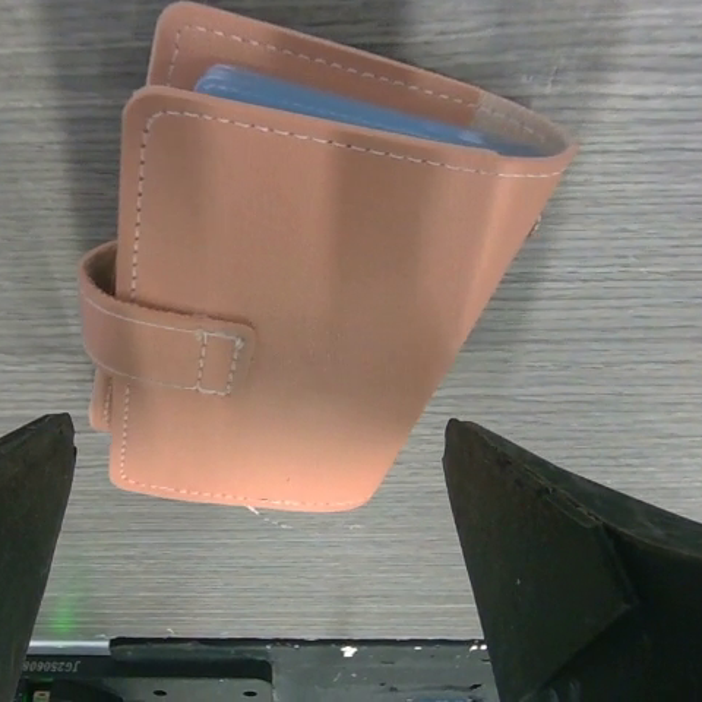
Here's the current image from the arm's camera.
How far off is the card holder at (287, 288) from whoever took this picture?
114 mm.

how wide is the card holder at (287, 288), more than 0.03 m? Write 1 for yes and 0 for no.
1

